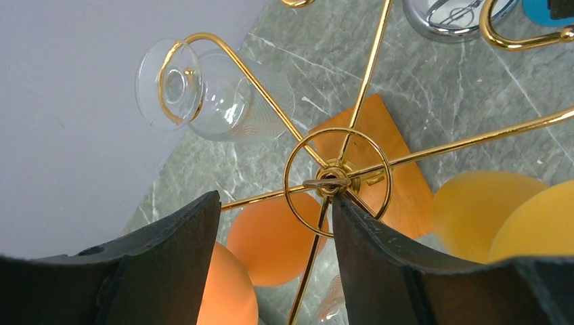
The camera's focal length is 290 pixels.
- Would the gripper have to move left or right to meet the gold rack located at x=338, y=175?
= right
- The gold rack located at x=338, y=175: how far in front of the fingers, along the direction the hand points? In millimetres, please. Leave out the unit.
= 7
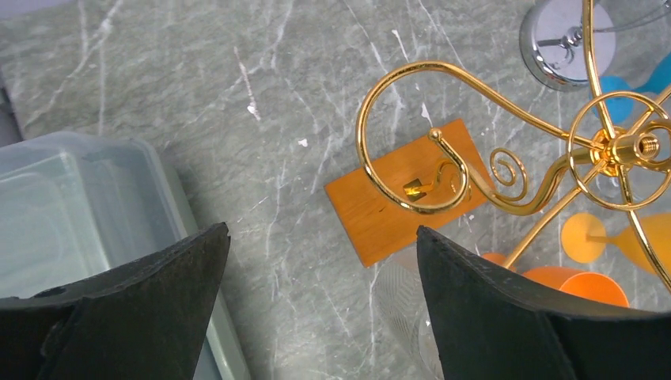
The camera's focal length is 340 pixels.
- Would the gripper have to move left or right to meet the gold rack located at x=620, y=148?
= right
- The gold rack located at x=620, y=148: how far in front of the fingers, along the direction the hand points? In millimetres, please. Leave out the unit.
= 34
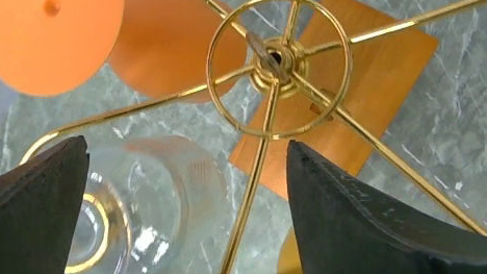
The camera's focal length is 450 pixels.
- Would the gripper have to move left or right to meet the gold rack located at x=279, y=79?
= right
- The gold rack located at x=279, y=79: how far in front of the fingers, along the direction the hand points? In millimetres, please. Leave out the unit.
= 34
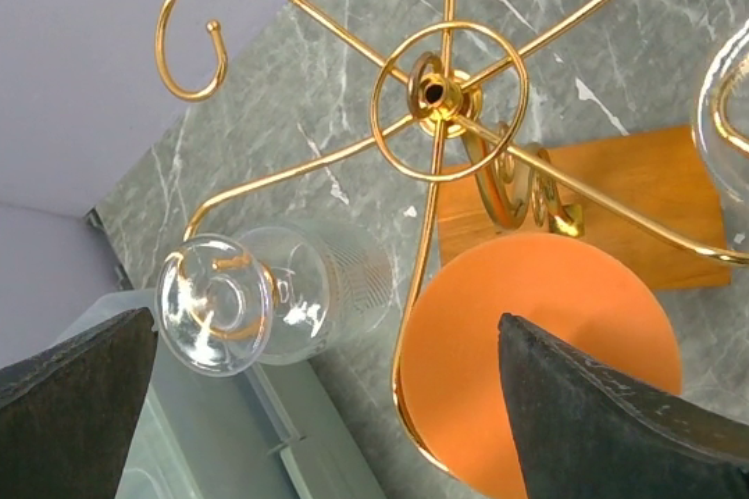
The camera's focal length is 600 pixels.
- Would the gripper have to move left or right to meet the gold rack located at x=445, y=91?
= right
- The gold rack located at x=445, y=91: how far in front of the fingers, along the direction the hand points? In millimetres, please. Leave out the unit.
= 87
